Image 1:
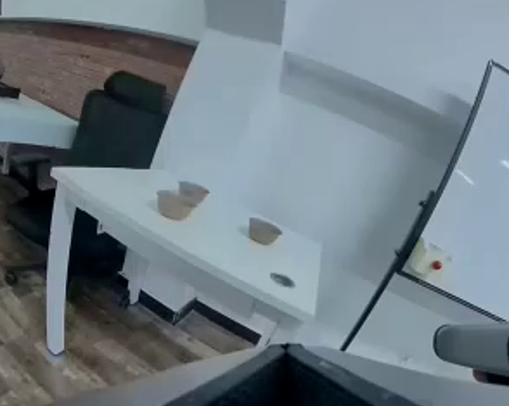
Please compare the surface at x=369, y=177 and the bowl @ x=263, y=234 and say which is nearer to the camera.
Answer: The bowl @ x=263, y=234
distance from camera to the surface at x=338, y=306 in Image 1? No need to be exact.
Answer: 125 cm
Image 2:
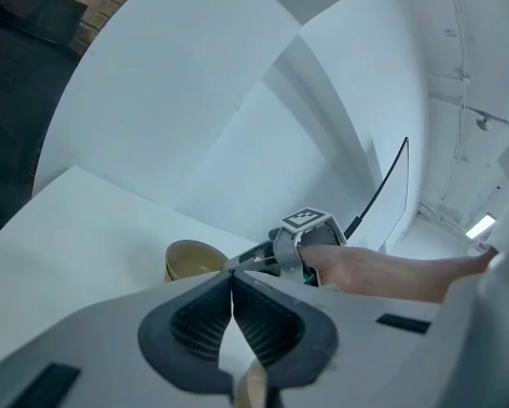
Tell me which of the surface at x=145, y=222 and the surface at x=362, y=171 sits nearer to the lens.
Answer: The surface at x=145, y=222
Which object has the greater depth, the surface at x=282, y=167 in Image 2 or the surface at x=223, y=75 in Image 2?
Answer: The surface at x=282, y=167 in Image 2
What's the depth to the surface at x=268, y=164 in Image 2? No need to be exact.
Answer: 76 cm
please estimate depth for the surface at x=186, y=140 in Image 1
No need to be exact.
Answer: 122 cm
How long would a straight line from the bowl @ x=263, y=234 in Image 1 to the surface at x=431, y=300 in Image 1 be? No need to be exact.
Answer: 100 cm
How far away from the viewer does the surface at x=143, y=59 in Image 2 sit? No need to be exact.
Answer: 24 cm
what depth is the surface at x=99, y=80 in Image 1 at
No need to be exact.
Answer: 162 cm
